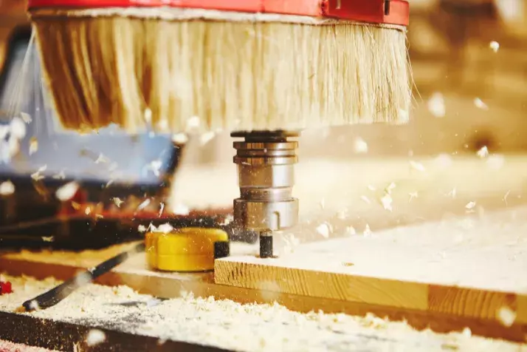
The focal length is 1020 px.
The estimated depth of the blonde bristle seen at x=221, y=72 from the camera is eighty-six centimetres.
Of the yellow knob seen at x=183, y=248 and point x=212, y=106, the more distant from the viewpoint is the yellow knob seen at x=183, y=248.
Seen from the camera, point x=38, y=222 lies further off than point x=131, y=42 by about thirty-six centimetres.
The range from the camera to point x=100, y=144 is one hundred thirty-two centimetres.
